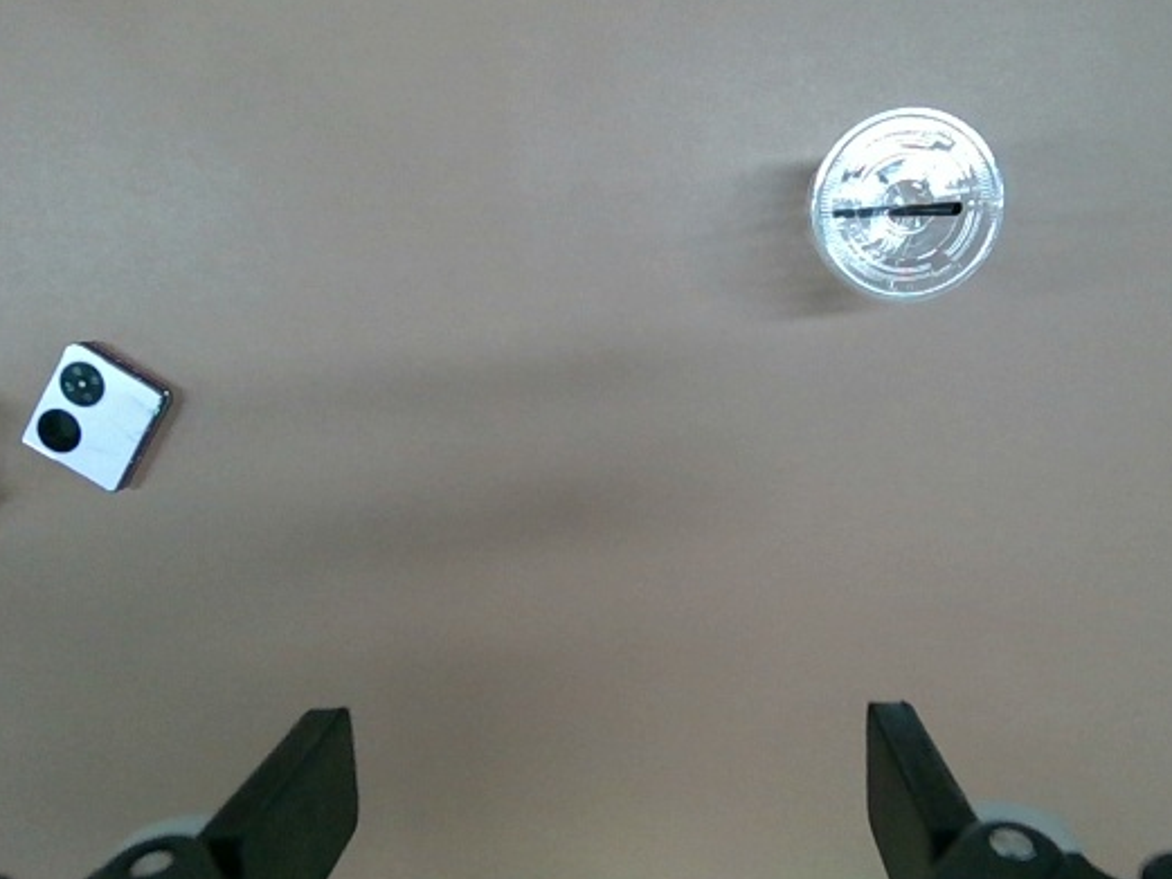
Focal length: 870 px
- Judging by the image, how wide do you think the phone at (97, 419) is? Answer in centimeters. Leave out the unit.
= 7.8
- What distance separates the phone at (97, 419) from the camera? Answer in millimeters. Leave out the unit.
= 602
